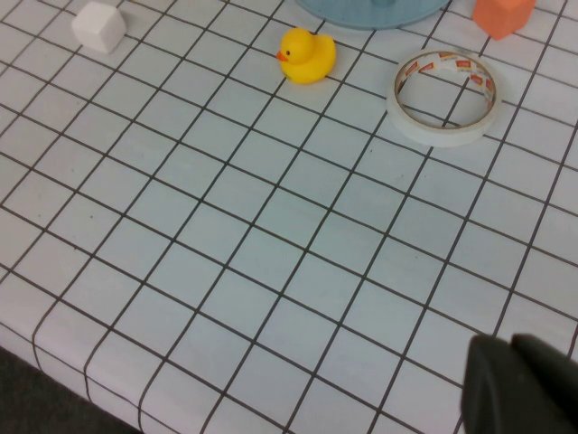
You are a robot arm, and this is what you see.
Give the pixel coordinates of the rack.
no rack visible
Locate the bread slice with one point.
bread slice not found
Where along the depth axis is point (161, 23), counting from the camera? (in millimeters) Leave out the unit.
537
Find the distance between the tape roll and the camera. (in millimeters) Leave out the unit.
479
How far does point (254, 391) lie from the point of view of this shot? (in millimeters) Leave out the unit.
376
